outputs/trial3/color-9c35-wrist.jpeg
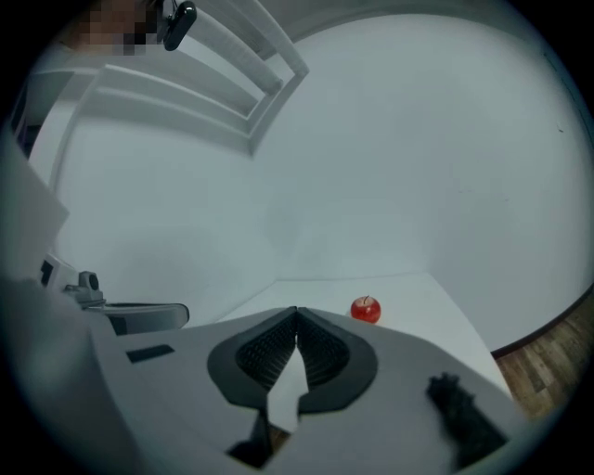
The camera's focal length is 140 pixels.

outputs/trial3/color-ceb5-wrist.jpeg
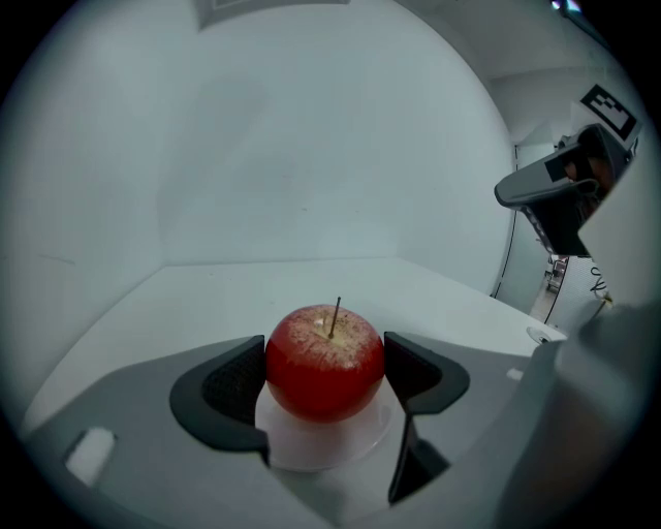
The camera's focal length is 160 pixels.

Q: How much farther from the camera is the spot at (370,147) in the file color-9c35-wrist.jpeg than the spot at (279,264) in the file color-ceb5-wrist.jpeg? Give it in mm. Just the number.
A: 109
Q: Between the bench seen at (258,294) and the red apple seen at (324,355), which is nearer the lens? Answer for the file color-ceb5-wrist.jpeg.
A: red apple
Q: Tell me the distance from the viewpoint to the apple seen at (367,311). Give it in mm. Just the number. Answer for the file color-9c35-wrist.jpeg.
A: 299
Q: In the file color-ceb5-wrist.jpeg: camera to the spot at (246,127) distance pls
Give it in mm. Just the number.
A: 301
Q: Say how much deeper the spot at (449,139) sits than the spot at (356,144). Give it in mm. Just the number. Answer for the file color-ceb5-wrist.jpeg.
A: 137
